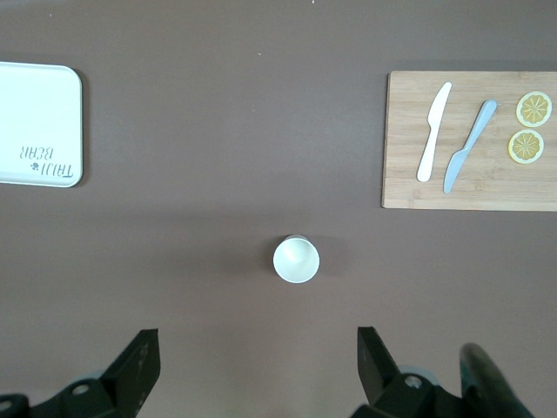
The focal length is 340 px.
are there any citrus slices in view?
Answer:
Yes, there are two citrus slices at the right.
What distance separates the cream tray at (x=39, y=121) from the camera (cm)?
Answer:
about 62.2 centimeters
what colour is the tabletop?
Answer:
The tabletop is a greyish brown.
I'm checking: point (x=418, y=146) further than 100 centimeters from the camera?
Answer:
nope
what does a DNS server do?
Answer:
It translates domain names into IP addresses.
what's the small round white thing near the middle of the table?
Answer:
It's a small white cup.
